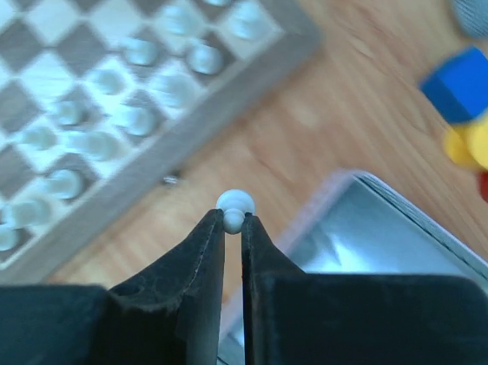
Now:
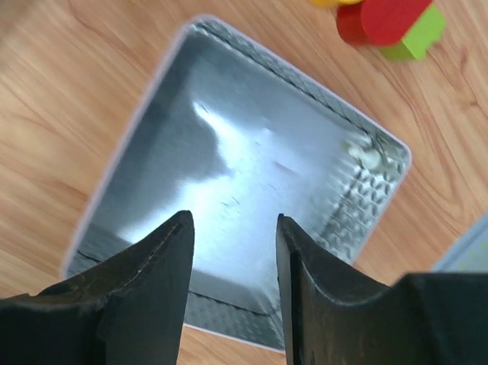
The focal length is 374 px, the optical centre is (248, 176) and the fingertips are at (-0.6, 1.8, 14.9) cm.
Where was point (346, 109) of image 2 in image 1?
[480, 265]
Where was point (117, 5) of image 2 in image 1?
[287, 150]
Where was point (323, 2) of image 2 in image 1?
[467, 166]
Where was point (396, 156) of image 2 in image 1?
out of view
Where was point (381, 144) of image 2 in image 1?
out of view
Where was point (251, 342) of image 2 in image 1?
out of view
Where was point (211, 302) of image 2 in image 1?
out of view
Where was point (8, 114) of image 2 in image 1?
[184, 219]
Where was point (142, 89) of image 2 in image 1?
[292, 216]
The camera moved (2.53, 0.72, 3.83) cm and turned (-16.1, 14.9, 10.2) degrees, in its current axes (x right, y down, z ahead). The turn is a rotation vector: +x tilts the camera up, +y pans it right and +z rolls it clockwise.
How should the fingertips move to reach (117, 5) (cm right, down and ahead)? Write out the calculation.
Match in image 1: (287, 150)
Lens distortion: small
With the camera's turn undone = (287, 150) rotated by (16.1, -14.9, -10.2) degrees = (173, 40)
Shift in x = 173 - 117 = 56 px
Pixels from centre = 173 - 248 = -75 px
Depth = (focal length · move right - pixels from centre · move ahead) / shift = (374 · 2.53 - (-75) · 3.83) / 56 = (946.22 - (-287.25)) / 56 = 1233.47 / 56 = 22.0 cm
Right of the camera = (x - centre x) · depth / focal length = (117 - 248) · 22.0 / 374 = -7.7 cm
Down from the camera = (y - centre y) · depth / focal length = (5 - 176) · 22.0 / 374 = -10.1 cm
Offset = (right, down, depth) - fingertips = (-7.7, -10.1, 22.0) - (-0.6, 1.8, 14.9) = (-7.1, -11.9, 7.1) cm
Between the fingers? no
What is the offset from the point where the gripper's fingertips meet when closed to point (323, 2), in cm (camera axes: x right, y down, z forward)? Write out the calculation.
Match in image 1: (467, 166)
Lens distortion: small
With the camera's turn undone = (467, 166) rotated by (16.1, -14.9, -10.2) degrees = (346, 35)
Shift in y = 35 - 2 = 33 px
Pixels from centre = 35 - 176 = -141 px
Depth = (focal length · move down - pixels from centre · move ahead) / shift = (374 · 0.72 - (-141) · 3.83) / 33 = (269.28 - (-540.03)) / 33 = 809.31 / 33 = 24.5 cm
Right of the camera = (x - centre x) · depth / focal length = (323 - 248) · 24.5 / 374 = 4.9 cm
Down from the camera = (y - centre y) · depth / focal length = (2 - 176) · 24.5 / 374 = -11.4 cm
Offset = (right, down, depth) - fingertips = (4.9, -11.4, 24.5) - (-0.6, 1.8, 14.9) = (5.5, -13.2, 9.6) cm
Between the fingers? no
